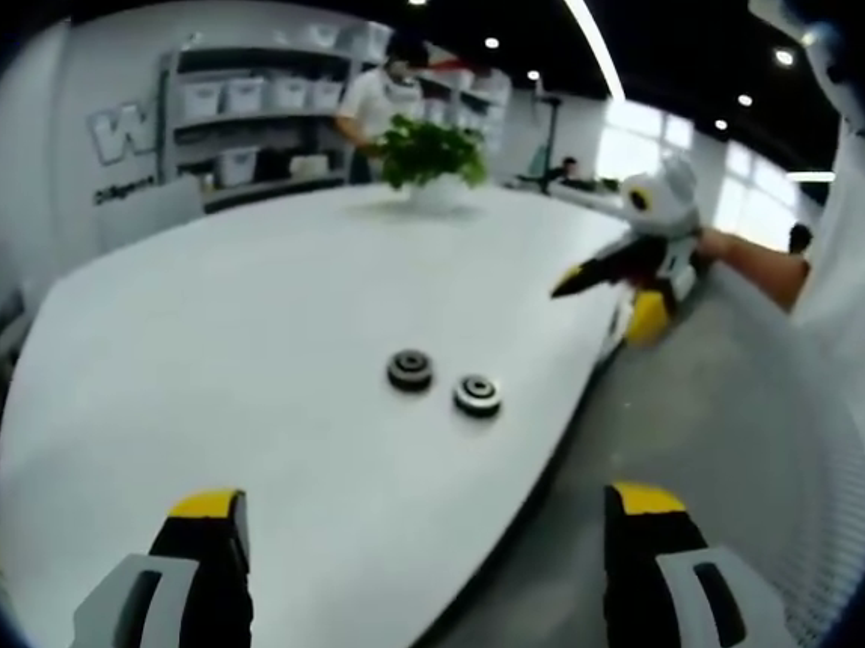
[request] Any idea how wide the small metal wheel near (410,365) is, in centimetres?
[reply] 3.9 cm
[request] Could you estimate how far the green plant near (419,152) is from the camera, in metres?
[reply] 0.769 m
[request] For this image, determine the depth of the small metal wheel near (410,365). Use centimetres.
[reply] 28.7 cm
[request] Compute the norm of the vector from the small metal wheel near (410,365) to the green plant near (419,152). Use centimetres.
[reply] 72.8 cm
